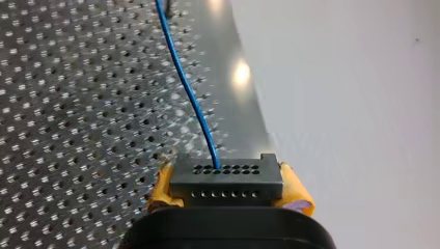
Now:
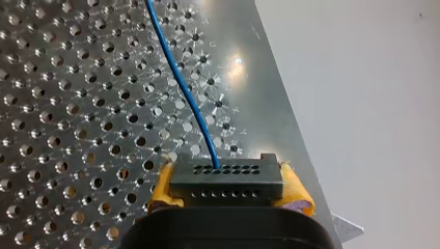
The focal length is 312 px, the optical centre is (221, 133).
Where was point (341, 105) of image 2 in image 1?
[314, 147]
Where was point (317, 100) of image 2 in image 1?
[294, 142]
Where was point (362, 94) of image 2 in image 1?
[331, 139]
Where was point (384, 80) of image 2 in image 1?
[349, 127]
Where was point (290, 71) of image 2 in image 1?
[274, 120]
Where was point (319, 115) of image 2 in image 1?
[295, 154]
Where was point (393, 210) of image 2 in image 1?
[351, 229]
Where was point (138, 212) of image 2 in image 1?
hidden
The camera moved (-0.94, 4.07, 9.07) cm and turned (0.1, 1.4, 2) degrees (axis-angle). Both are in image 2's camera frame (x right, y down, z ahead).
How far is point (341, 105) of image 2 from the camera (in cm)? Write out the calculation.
Match in image 1: (314, 147)
Lens distortion: small
Without the rotation = (314, 147) rotated by (-0.1, -1.4, -2) degrees = (306, 144)
Parallax in y = 144 - 105 = 39 px
Pixels from centre = 144 - 133 = 11 px
Depth = (focal length * move down - pixels from centre * move ahead) / parallax = (312 * 4.07 - 11 * 9.07) / 39 = (1269.84 - 99.77) / 39 = 1170.07 / 39 = 30.0 cm
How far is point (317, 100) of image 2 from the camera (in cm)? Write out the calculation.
Match in image 1: (294, 142)
Lens distortion: small
Without the rotation = (294, 142) rotated by (-0.1, -1.4, -2) degrees = (286, 140)
Parallax in y = 140 - 100 = 40 px
Pixels from centre = 140 - 133 = 7 px
Depth = (focal length * move down - pixels from centre * move ahead) / parallax = (312 * 4.07 - 7 * 9.07) / 40 = (1269.84 - 63.49) / 40 = 1206.35 / 40 = 30.2 cm
